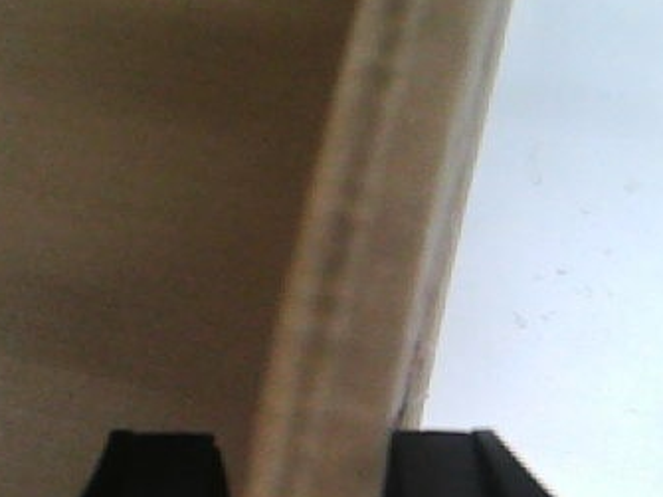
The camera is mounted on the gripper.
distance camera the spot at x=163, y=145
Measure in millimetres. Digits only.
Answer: 333
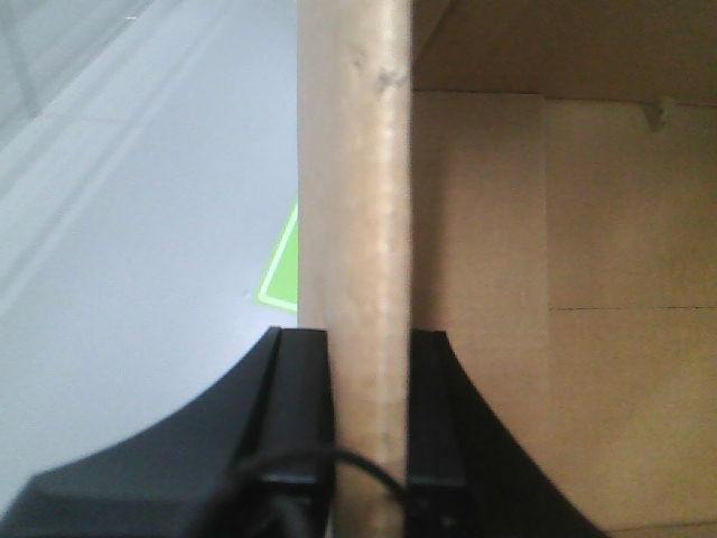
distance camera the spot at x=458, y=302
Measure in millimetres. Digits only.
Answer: 318
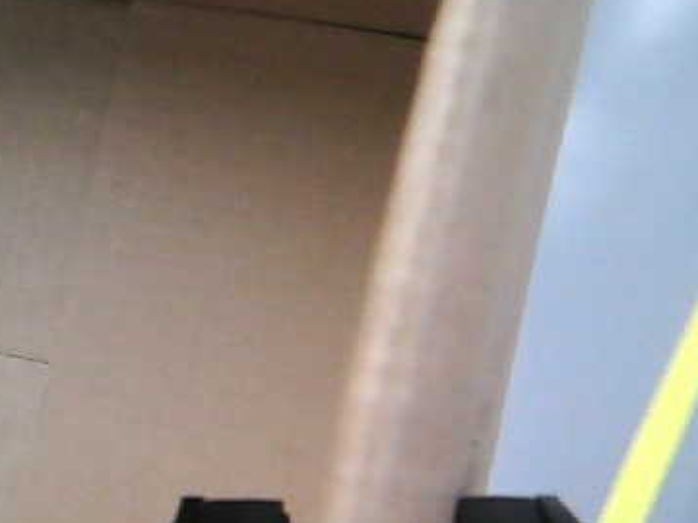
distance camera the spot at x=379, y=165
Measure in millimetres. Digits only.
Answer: 310
